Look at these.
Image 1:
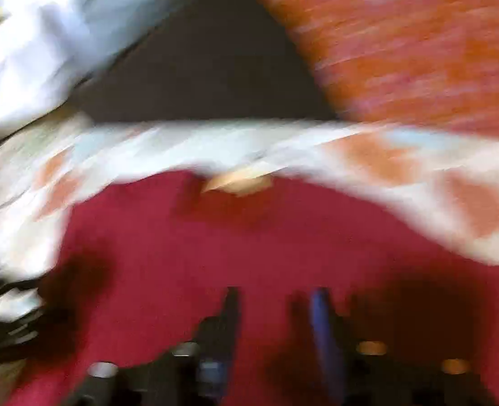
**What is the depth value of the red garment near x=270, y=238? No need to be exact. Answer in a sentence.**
The depth is 9 inches.

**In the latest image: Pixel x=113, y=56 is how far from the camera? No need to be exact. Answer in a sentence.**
It's about 18 inches away.

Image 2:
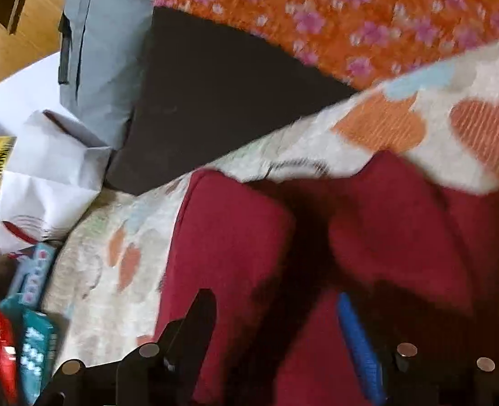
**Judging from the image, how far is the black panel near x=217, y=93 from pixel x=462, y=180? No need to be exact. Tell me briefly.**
About 13 inches apart.

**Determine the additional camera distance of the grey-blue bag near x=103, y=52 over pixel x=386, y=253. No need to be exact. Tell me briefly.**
Something like 10 inches.

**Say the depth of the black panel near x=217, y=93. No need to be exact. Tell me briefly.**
About 15 inches from the camera.

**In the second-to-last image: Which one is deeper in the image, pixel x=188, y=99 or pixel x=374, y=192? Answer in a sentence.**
Pixel x=188, y=99 is farther.

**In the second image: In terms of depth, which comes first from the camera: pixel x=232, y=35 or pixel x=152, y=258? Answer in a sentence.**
That's pixel x=232, y=35.

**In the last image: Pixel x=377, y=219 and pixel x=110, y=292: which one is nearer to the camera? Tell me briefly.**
Going with pixel x=377, y=219.

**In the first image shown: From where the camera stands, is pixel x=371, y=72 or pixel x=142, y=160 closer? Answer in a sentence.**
Pixel x=371, y=72 is nearer.

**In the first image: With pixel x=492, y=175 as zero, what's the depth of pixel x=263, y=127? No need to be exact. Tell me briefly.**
Roughly 6 inches farther from the camera.

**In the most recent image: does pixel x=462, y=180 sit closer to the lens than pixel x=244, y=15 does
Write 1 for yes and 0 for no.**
1

